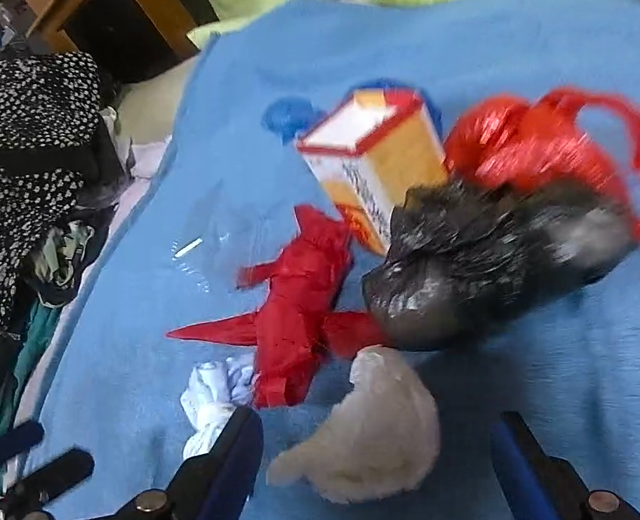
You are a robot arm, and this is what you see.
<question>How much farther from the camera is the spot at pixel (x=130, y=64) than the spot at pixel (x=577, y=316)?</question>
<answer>78.6 centimeters</answer>
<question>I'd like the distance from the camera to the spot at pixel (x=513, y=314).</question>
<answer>15.7 centimeters</answer>
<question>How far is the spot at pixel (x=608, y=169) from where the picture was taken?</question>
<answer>14.4 centimeters</answer>
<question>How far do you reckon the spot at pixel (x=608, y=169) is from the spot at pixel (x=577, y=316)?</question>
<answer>6.4 centimeters</answer>
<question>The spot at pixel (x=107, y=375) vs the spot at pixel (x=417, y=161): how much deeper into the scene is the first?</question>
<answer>14.2 centimeters</answer>
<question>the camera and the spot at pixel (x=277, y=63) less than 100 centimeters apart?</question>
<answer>yes</answer>
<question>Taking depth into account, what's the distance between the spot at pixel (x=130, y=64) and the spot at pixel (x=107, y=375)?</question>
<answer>90.3 centimeters</answer>
